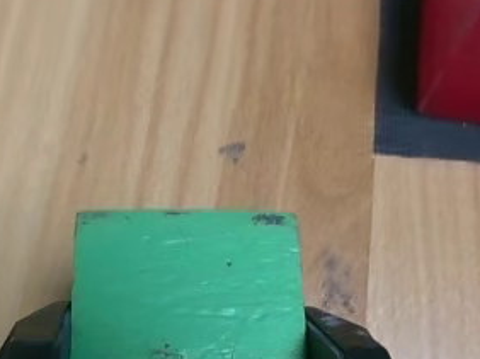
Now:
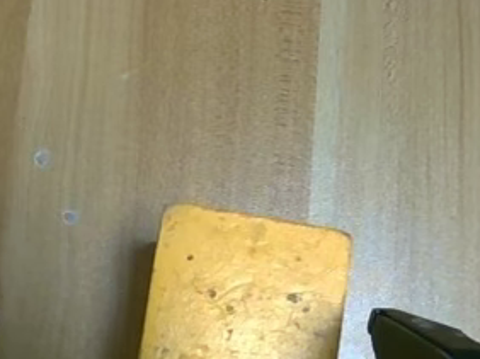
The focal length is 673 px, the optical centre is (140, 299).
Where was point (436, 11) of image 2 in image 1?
out of view
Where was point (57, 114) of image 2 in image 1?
out of view
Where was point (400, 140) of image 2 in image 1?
out of view
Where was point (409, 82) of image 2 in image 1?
out of view
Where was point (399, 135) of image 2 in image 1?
out of view
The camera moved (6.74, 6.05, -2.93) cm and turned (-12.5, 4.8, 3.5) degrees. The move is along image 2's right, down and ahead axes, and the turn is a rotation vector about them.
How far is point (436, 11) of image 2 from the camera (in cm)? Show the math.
In image 1: out of view, so can't triangulate
Estimated depth ≈ 18.5 cm
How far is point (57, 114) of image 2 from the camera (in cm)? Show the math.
In image 1: out of view, so can't triangulate
Estimated depth ≈ 17.8 cm
